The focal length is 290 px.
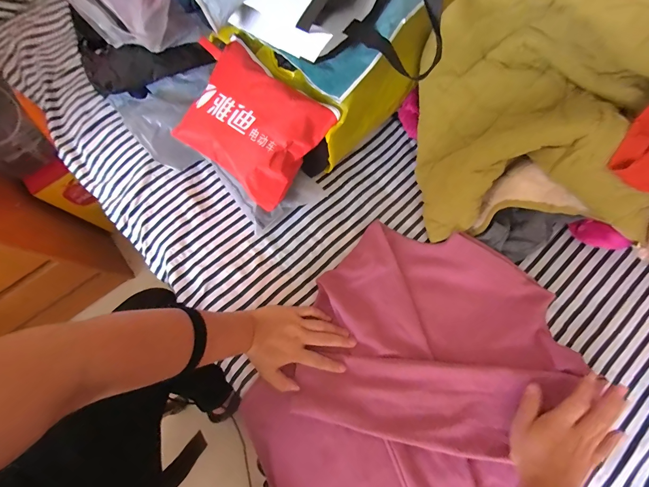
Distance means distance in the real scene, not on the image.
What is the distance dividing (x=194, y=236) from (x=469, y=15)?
1.920 feet

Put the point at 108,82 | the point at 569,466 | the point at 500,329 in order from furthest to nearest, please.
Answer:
the point at 108,82, the point at 500,329, the point at 569,466

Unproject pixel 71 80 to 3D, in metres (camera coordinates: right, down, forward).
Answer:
(-0.542, -0.350, 0.626)

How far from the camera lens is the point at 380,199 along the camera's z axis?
575 mm

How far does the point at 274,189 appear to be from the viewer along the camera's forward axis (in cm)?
49.9

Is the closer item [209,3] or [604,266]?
[209,3]

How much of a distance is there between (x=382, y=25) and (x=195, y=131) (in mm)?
341

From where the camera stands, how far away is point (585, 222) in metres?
0.485

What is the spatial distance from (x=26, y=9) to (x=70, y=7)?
0.093 meters

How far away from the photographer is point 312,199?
571 mm

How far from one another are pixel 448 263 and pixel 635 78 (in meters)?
0.345

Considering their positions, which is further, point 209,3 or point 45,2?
point 45,2

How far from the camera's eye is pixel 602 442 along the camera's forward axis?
1.269 feet

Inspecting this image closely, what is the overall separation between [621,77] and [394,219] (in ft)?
1.182

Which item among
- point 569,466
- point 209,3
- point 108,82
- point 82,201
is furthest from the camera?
point 82,201

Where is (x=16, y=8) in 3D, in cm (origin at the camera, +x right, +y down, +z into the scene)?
(-67.8, -51.7, 64.3)

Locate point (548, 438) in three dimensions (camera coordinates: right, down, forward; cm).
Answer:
(29.2, 25.4, 38.1)

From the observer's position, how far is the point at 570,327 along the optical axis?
1.578 feet

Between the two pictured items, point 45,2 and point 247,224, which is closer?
point 247,224

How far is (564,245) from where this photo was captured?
531 millimetres

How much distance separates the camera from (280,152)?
0.477 m

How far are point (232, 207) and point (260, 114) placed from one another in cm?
18.2

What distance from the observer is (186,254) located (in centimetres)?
52.8
